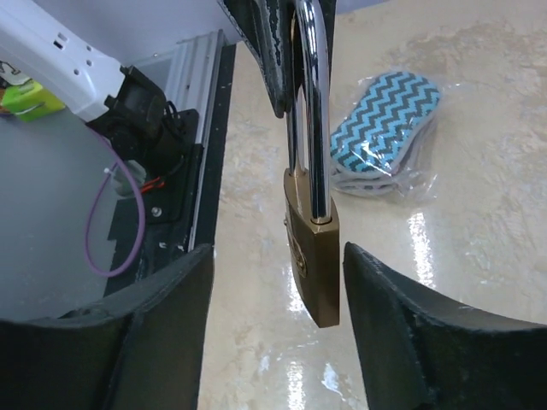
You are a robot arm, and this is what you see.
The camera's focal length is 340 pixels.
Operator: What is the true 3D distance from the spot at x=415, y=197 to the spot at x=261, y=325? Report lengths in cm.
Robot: 22.2 cm
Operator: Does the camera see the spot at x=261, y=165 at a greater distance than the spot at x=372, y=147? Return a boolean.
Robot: true
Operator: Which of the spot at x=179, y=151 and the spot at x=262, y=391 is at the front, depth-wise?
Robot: the spot at x=262, y=391
